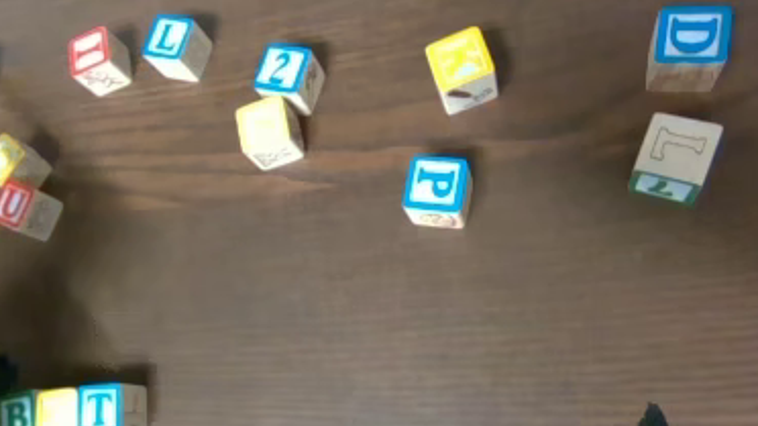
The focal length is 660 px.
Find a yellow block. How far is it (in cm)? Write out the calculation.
Position in the image: (461, 66)
Edges: (433, 70), (486, 48)
Apparent size = √((486 - 433)² + (70 - 48)²) = 57 px
True size ≈ 2.9 cm
Depth = focal length × true size / apparent size = 660 × 2.9 / 57 = 33.6 cm
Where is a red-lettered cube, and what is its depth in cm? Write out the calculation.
Position in the image: (98, 51)
Edges: (84, 33), (113, 89)
Apparent size = √((113 - 84)² + (89 - 33)²) = 63 px
True size ≈ 4.1 cm
Depth = focal length × true size / apparent size = 660 × 4.1 / 63 = 43.0 cm
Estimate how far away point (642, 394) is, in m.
0.32
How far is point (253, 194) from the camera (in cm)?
41.5
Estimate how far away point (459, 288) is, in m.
0.36
